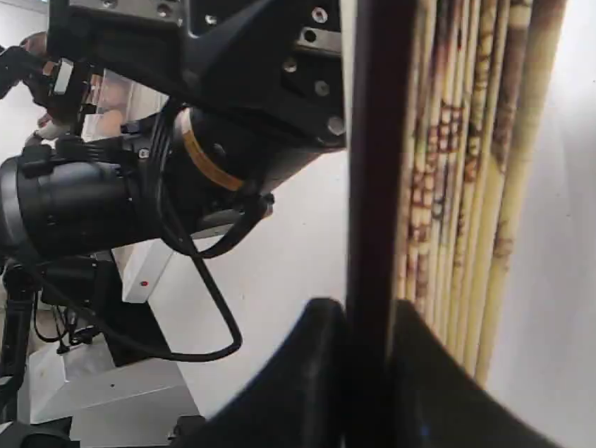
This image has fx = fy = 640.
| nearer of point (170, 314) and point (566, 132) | point (566, 132) |
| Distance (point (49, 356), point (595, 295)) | 1323 mm |
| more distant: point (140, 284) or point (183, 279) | point (140, 284) |
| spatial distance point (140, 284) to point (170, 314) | 108 mm |
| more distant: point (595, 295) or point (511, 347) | point (511, 347) |
